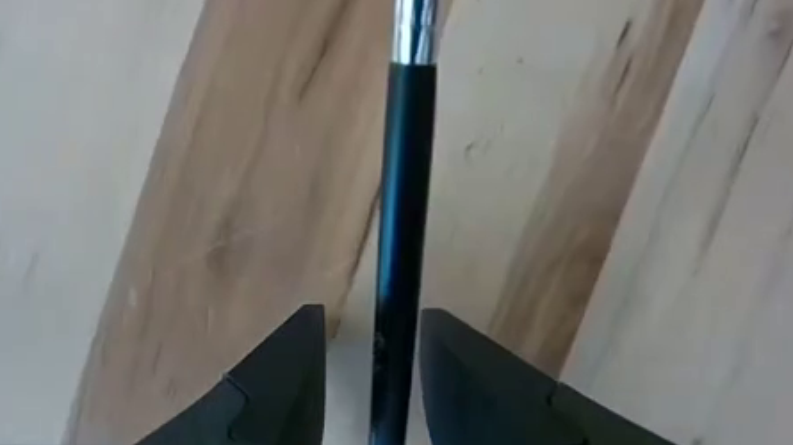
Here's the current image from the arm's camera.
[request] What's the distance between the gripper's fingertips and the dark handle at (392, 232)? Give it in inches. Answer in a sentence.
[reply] The dark handle at (392, 232) lies roughly 1.1 in from the fingertips.
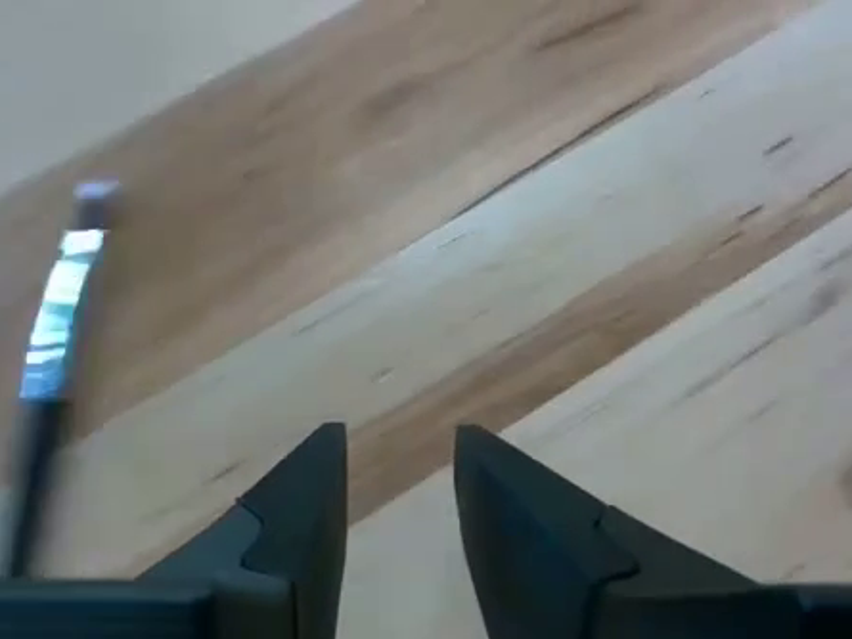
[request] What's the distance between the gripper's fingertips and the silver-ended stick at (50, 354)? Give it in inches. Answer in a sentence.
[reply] The silver-ended stick at (50, 354) lies roughly 2.7 in from the fingertips.
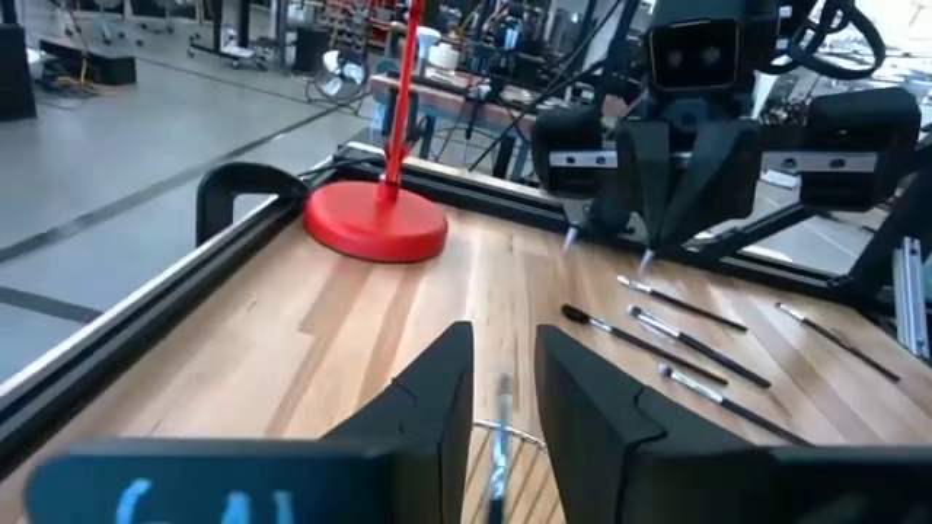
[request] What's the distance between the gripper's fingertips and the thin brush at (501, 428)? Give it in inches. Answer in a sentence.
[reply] The thin brush at (501, 428) lies roughly 8.1 in from the fingertips.
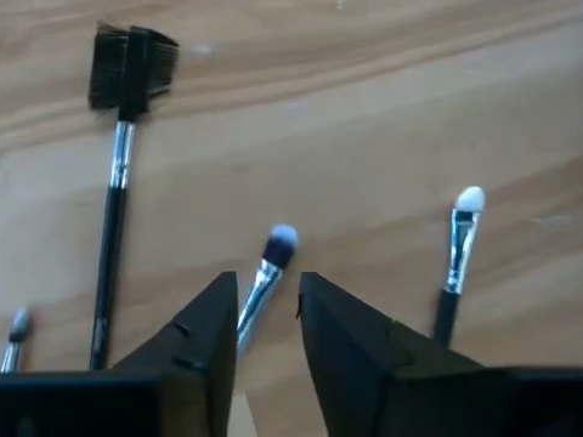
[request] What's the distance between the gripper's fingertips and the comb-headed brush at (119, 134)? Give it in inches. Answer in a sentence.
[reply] The comb-headed brush at (119, 134) lies roughly 2.7 in from the fingertips.
